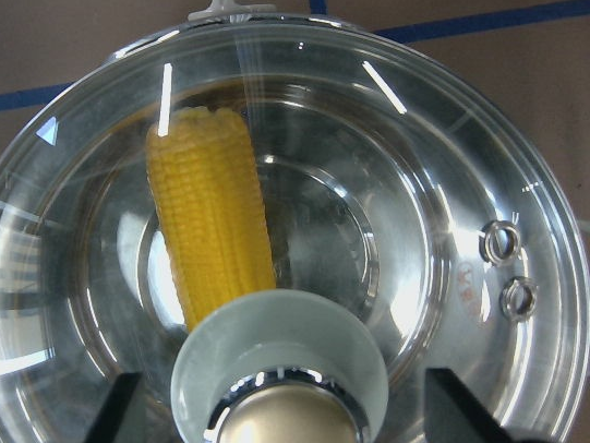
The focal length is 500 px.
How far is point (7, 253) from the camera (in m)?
0.204
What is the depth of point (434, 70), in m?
0.192
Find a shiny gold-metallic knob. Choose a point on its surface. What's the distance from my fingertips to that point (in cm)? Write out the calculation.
Where the fingertips would meet: at (281, 384), depth: about 16.0 cm
Shiny gold-metallic knob: at (285, 434), depth: about 14.6 cm
Ahead = object depth - fingertip depth = 14.6 - 16.0 = -1.4 cm
Right of the fingertips: about 0.0 cm
Down from the fingertips: about 0.9 cm
Total distance = sqrt(ahead^2 + right^2 + down^2) = sqrt((-1.4)^2 + 0.0^2 + 0.9^2) = 1.7 cm
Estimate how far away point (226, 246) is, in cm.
23.7
